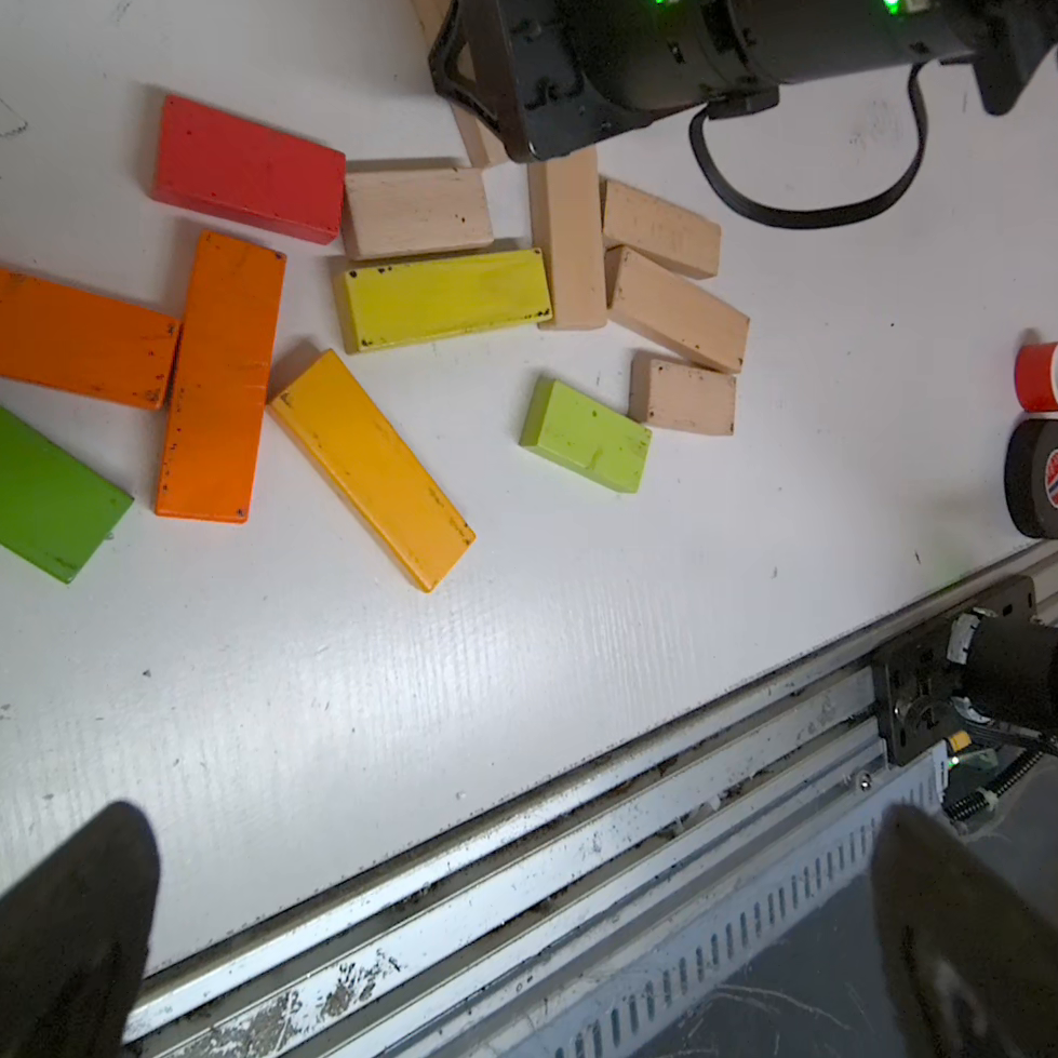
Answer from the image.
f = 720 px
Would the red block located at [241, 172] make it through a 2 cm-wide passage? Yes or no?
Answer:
no
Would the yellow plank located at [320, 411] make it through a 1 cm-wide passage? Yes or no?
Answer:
no
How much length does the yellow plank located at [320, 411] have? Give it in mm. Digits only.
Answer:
88
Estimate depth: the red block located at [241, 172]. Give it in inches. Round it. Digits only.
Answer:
10
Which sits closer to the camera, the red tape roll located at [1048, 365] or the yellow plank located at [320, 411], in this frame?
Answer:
yellow plank
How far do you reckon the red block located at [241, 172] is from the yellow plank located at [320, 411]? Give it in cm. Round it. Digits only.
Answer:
8
